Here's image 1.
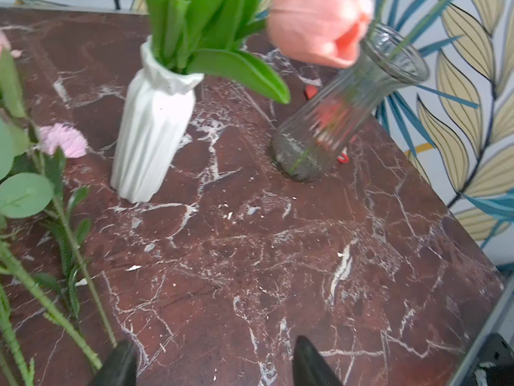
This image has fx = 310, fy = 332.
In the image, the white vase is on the left.
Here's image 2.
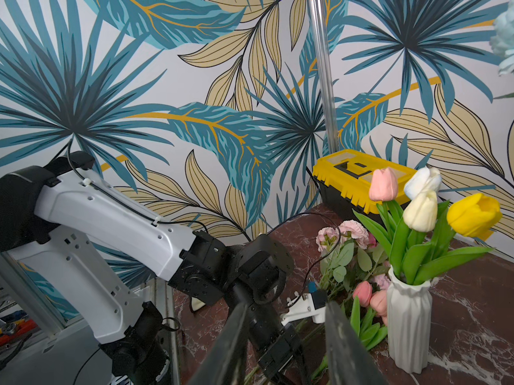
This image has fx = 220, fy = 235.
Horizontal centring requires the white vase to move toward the left.
